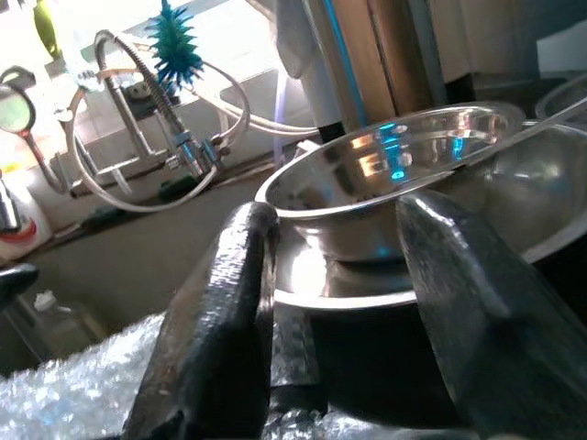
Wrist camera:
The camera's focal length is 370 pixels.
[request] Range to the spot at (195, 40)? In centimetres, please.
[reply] 39.5 cm
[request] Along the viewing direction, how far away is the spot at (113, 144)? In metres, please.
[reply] 0.615 m
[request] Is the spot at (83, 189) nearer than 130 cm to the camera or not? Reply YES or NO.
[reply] YES
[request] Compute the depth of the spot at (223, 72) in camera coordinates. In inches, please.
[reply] 16.4 in
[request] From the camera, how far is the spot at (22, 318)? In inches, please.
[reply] 21.6 in
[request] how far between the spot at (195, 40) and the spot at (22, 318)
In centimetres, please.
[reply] 49.0 cm
